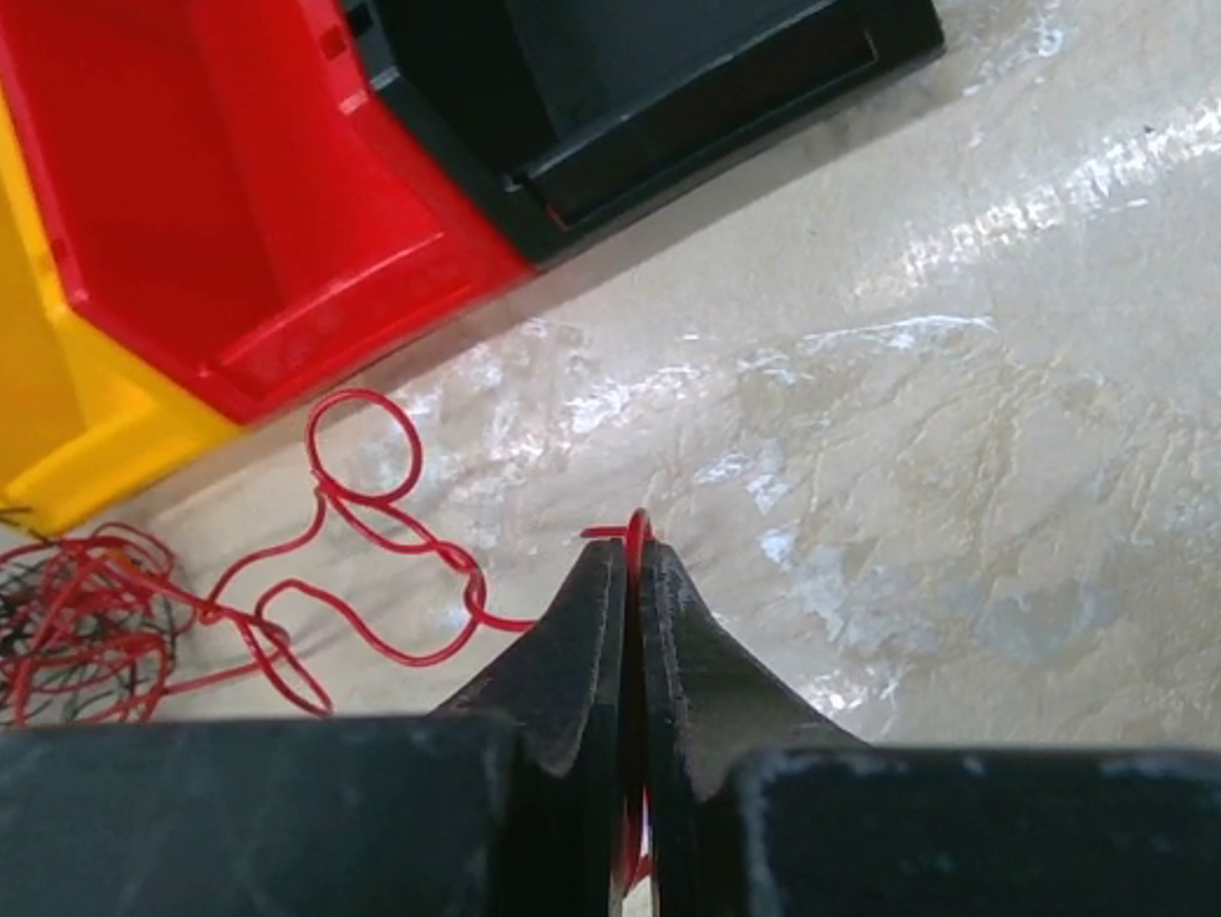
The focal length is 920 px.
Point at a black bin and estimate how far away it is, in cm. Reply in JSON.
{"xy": [588, 43], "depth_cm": 27.4}
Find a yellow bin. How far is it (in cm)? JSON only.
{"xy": [10, 408], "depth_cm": 35.3}
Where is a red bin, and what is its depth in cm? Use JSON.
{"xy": [260, 244], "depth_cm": 32.8}
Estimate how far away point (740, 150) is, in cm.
23.4
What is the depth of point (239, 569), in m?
0.351
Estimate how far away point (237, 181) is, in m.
0.329
